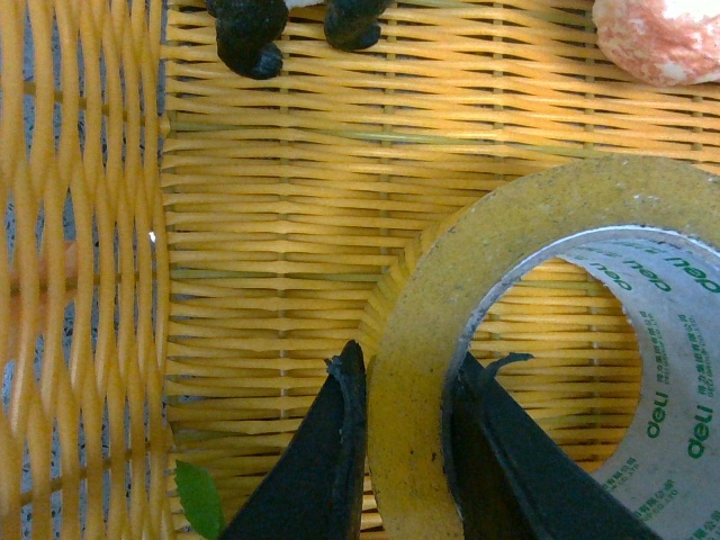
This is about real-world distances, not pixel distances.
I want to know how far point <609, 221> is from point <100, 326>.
Approx. 11.7 cm
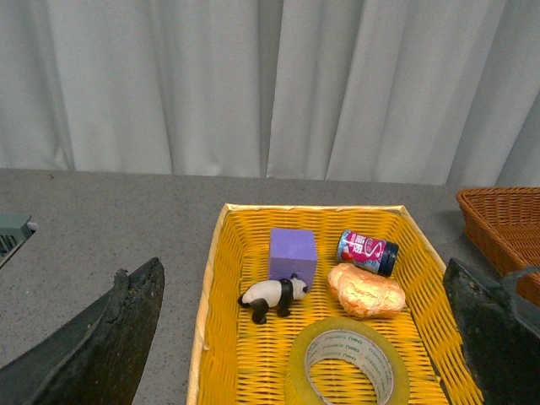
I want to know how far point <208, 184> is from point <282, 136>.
Approx. 17.5 cm
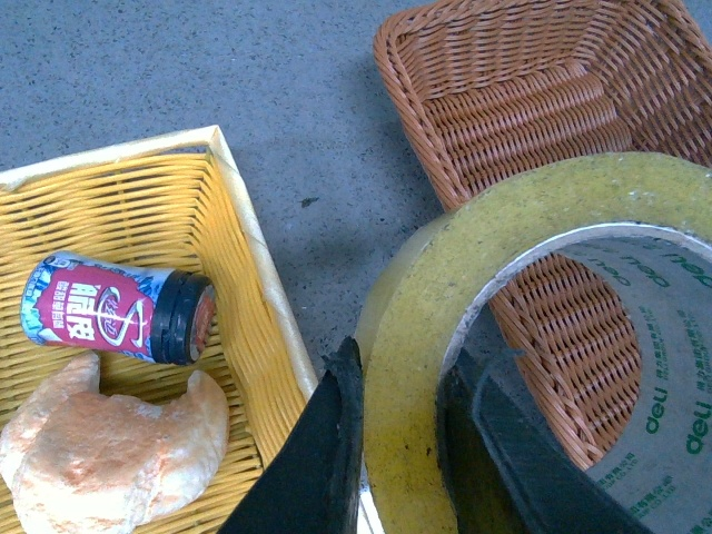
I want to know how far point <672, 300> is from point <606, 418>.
Approx. 18.4 cm
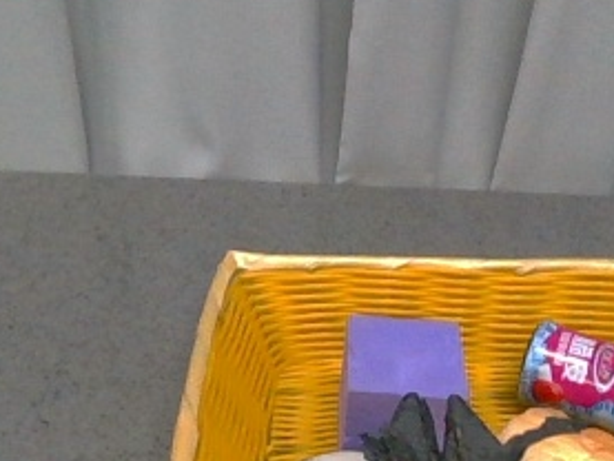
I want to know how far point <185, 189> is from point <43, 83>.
Approx. 13.3 cm
